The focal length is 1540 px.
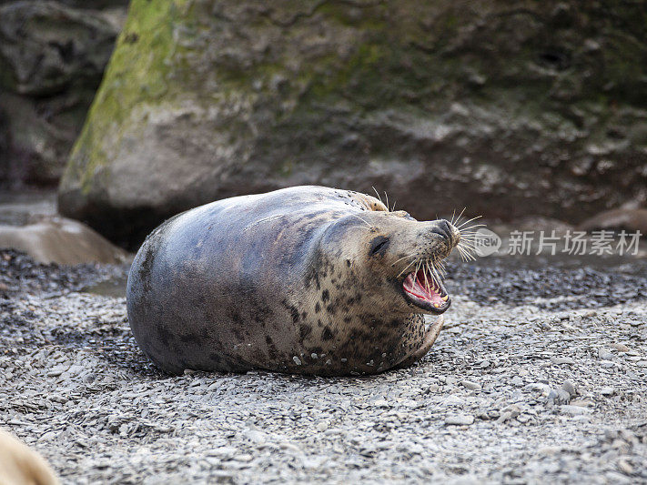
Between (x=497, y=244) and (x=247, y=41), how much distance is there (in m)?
3.19

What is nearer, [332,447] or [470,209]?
[332,447]

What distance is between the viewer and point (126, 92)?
15228 millimetres

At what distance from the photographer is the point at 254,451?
16.9ft

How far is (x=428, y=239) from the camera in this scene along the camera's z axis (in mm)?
6398

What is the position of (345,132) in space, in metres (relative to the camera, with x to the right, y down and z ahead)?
(0.21, -1.07, 14.99)

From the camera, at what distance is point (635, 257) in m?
12.7

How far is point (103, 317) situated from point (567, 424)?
4858 mm

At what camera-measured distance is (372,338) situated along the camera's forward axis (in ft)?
21.8

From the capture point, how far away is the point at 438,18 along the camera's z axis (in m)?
15.1

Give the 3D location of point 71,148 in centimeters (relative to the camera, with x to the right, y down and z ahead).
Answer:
(-399, -149, 2438)

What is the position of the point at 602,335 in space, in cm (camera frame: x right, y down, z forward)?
(139, 46, 767)

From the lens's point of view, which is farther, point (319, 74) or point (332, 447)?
point (319, 74)

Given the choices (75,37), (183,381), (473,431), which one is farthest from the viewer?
(75,37)

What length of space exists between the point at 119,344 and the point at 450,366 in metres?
2.35

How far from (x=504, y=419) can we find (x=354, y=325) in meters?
1.21

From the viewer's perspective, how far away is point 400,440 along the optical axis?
524 centimetres

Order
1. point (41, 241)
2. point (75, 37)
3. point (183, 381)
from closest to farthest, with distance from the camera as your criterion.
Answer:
point (183, 381), point (41, 241), point (75, 37)

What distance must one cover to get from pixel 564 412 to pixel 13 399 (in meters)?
2.64

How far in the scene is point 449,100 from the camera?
15.2m

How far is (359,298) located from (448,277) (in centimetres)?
504

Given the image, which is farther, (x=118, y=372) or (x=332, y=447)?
(x=118, y=372)

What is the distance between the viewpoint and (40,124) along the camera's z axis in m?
24.3
